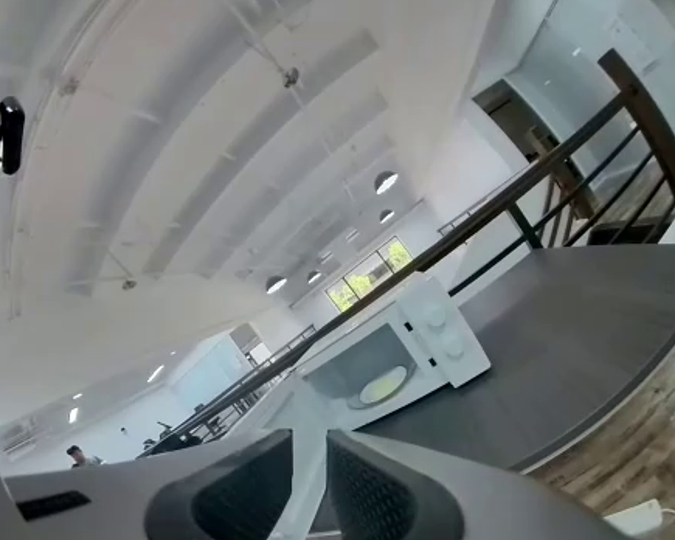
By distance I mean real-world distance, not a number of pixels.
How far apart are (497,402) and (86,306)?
16.489 feet

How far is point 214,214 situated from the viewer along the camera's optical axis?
4139mm

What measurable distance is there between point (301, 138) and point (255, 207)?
5.446 ft

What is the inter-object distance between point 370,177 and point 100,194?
5941 mm

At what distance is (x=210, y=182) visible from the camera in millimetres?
3620

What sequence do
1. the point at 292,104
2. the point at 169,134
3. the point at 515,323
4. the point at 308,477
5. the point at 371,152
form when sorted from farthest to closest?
the point at 371,152, the point at 292,104, the point at 169,134, the point at 515,323, the point at 308,477

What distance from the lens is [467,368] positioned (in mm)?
477

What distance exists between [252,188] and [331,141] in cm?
183.6

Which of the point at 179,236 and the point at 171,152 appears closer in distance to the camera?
the point at 171,152

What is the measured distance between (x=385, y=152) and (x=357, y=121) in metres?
1.714

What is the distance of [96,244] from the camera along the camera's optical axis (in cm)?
237.7

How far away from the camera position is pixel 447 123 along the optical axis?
3.932 metres

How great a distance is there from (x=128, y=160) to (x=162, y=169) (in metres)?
0.481

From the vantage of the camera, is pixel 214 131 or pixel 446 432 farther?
pixel 214 131

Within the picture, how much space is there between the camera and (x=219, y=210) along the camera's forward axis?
13.583 feet

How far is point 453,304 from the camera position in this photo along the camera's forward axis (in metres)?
0.486

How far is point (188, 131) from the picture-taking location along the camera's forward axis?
2.489m

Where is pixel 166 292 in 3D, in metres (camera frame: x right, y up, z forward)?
(-3.629, -0.348, 4.263)

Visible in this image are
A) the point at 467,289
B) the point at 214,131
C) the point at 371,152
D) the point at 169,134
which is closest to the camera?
the point at 467,289

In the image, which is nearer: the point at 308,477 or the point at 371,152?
the point at 308,477

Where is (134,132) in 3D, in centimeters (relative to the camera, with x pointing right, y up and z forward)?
(-219.4, 170.7, 200.3)

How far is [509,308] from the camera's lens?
2.233 feet

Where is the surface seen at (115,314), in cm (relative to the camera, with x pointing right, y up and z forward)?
(-390.9, -60.0, 305.8)
